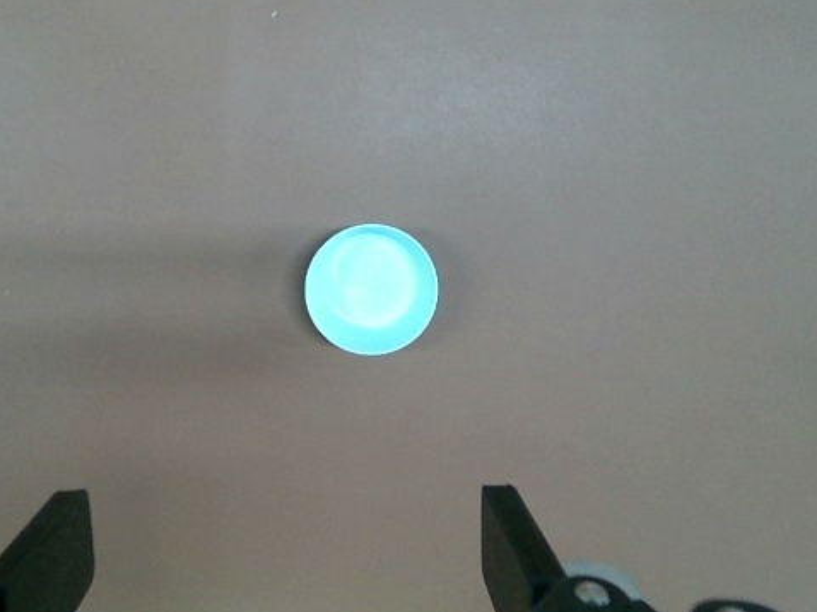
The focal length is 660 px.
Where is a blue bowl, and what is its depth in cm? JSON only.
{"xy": [370, 288], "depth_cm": 63.3}
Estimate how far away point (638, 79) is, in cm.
60.1
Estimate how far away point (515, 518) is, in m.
0.130
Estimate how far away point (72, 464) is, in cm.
67.6
